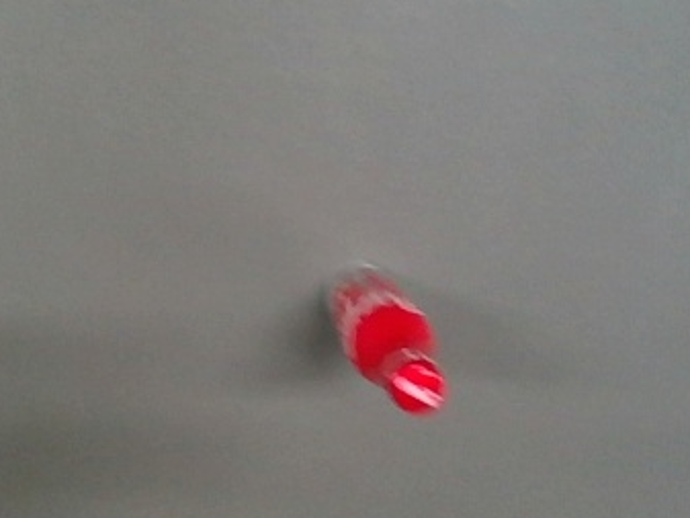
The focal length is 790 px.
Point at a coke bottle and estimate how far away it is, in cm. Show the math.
Location: (385, 340)
Endpoints: (360, 374), (422, 312)
Span in pixels = √((422 - 360)² + (374 - 312)²) = 88 px
True span ≈ 5.1 cm
Depth = focal length · true span / span in pixels = 790 · 5.1 / 88 = 45.8 cm
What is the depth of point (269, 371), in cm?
58.2
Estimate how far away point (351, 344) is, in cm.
45.9
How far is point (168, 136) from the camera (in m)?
0.527
